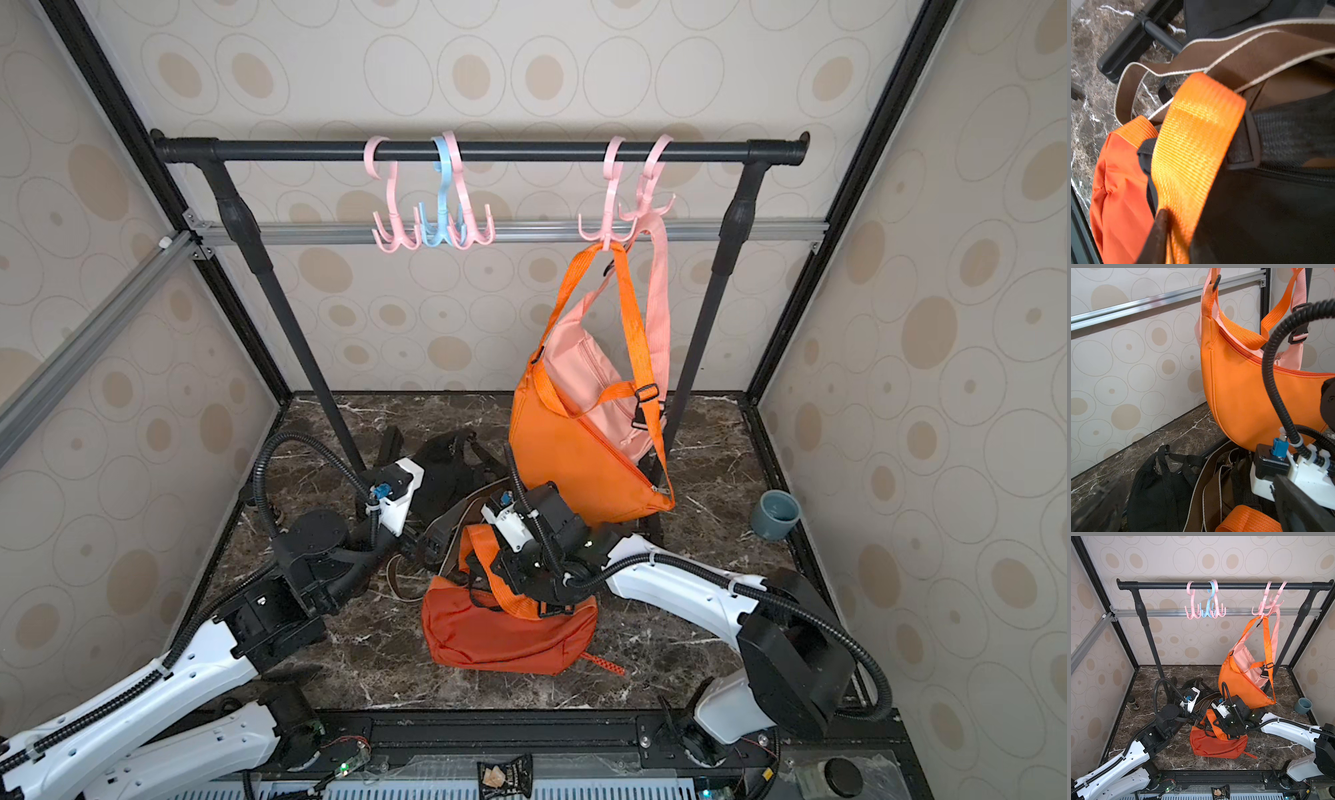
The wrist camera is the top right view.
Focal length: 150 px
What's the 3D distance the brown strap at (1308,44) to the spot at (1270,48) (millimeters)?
~25 mm
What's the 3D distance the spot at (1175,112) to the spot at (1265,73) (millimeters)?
~93 mm
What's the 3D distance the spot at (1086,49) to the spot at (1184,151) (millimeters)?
~406 mm
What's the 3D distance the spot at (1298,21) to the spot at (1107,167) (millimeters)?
~263 mm
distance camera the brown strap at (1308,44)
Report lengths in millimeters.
It's about 131 mm away.
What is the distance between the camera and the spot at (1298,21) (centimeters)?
Maybe 16.3 cm.
